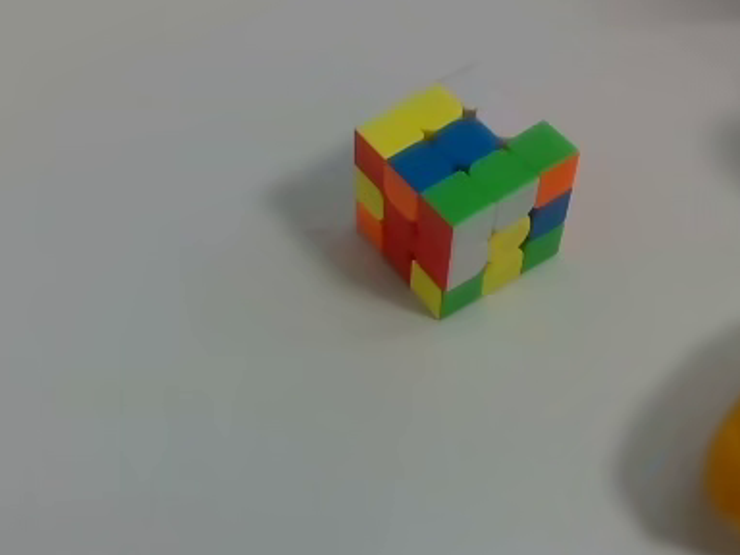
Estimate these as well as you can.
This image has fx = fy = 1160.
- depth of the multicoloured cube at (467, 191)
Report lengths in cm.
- 28 cm
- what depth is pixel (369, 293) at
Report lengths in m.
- 0.33 m
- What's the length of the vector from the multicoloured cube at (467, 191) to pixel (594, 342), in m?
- 0.06 m
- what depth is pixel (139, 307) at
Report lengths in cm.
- 33 cm
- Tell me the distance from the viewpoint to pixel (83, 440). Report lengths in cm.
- 30 cm
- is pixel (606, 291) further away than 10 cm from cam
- yes
